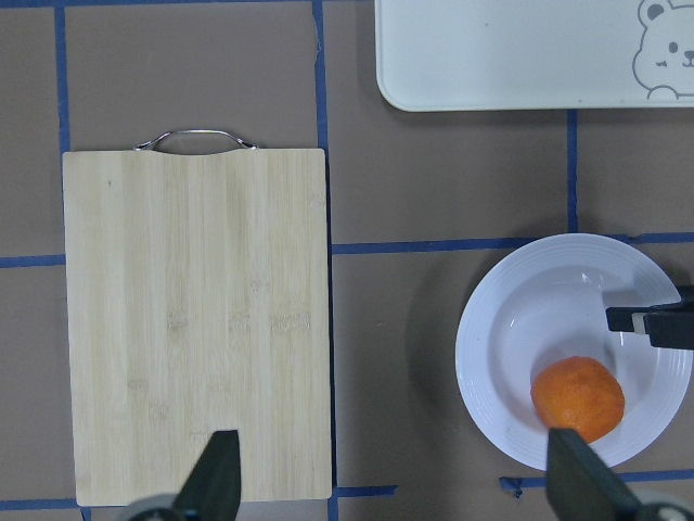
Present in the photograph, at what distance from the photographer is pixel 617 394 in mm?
432

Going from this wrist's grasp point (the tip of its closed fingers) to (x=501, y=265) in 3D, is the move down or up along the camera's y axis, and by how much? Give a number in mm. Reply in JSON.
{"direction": "up", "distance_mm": 53}

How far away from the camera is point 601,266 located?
1.520 ft

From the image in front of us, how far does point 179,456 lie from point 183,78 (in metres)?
0.353

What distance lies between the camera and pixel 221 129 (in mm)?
468

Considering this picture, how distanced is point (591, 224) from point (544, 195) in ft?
0.178

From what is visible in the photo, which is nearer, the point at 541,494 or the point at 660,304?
the point at 660,304

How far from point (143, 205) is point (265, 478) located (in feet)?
0.918

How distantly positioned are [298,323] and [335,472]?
0.151m

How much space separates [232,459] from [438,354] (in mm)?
370

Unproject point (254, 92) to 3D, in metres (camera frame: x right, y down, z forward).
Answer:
(-0.091, -0.155, 0.468)

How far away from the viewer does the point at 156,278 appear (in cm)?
46.5

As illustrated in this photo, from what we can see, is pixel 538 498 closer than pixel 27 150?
No

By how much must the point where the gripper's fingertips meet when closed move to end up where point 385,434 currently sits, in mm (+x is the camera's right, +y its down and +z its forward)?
(21, 112, 328)

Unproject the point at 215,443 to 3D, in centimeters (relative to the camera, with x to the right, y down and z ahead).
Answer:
(-3.7, 5.0, 13.8)

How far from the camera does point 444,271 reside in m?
0.484

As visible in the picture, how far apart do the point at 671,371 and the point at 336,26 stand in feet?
1.484

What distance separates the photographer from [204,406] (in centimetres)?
47.2

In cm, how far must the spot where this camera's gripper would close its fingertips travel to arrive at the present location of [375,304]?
32.2

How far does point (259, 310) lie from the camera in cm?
47.0

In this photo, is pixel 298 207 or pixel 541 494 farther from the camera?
pixel 541 494

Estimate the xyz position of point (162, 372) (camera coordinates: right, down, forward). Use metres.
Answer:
(-0.177, 0.106, 0.469)

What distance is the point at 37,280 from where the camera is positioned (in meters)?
0.467

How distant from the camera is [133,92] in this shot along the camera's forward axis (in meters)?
0.463

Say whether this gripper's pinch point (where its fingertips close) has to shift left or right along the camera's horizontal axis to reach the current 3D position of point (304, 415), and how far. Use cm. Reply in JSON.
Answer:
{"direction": "left", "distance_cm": 5.7}
